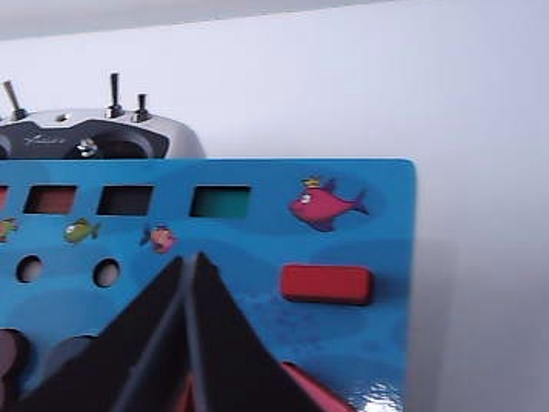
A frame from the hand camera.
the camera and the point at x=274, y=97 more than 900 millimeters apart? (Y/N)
N
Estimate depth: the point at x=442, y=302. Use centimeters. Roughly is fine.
34 centimeters
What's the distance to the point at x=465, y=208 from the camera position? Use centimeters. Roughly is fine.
38 centimeters
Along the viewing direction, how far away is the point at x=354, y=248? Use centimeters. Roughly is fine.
28 centimeters
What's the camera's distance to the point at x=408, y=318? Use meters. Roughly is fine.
0.26 meters
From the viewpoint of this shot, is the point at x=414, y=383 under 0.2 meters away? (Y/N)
N
